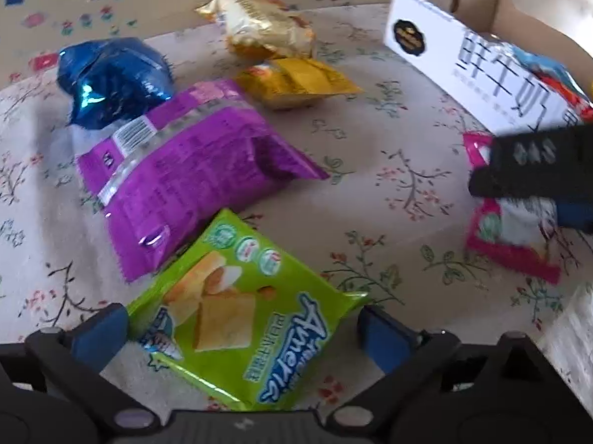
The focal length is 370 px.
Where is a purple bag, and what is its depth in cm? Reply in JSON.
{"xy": [188, 171], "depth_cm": 16.8}
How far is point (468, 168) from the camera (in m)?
0.21
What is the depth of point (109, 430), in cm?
5.7
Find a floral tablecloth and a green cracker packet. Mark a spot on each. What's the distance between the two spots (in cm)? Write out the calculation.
Floral tablecloth: pixel (388, 155), depth ≈ 21.4 cm
Green cracker packet: pixel (248, 325), depth ≈ 13.8 cm
Difference in the image plane ≈ 11.8 cm
Depth difference = 21.4 - 13.8 = 7.6 cm
Distance = √(difference in the image plane² + depth difference²) = √(11.8² + 7.6²) = 14.0 cm
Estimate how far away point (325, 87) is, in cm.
22.1
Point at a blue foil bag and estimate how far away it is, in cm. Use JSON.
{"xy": [113, 80], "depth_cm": 19.2}
